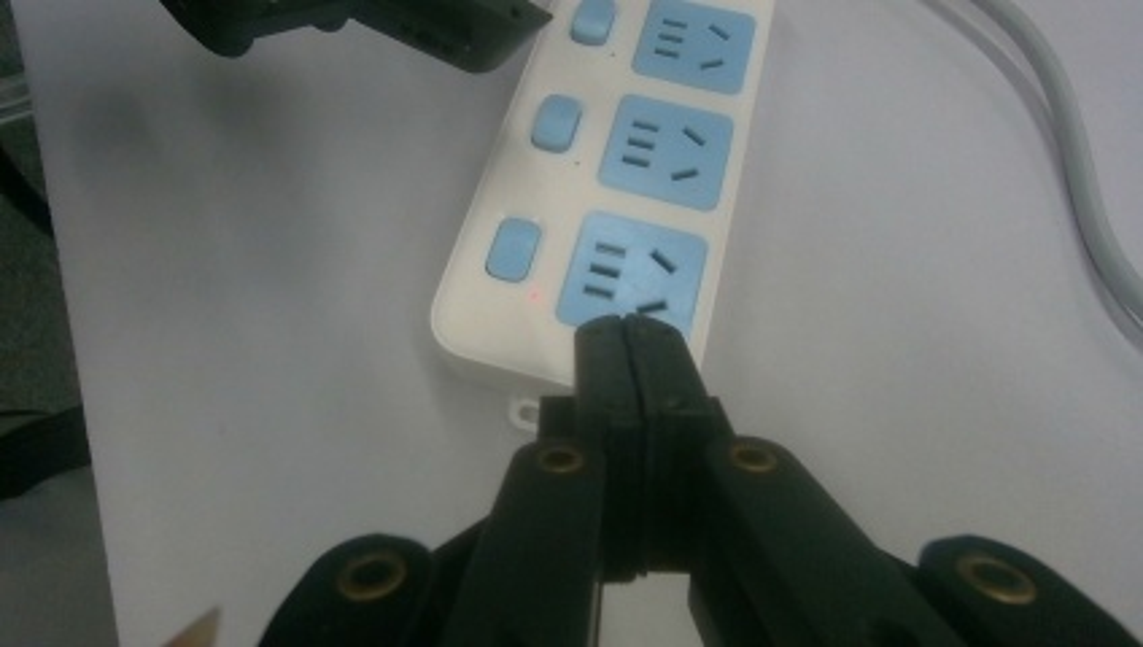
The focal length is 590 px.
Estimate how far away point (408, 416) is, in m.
0.168
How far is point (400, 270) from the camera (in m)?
0.184
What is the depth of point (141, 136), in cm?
19.8
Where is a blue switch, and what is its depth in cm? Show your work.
Location: (516, 249)
Opposite edges: (491, 242), (532, 256)
Size in pixels = sqrt((532 - 491)^2 + (256 - 242)^2) = 43 px
Real size: about 1.2 cm
Depth = focal length * real size / size in pixels = 590 * 1.2 / 43 = 16.5 cm
